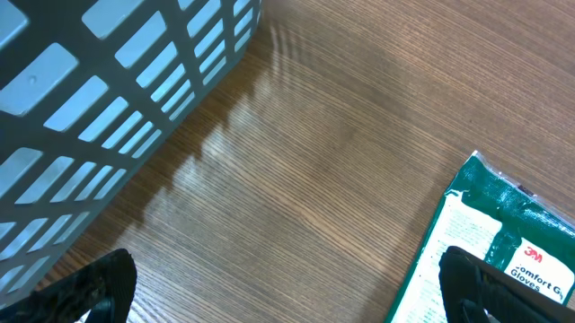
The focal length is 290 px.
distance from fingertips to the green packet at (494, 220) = 246 millimeters
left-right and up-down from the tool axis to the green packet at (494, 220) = right 184 millimeters, down 88 millimeters
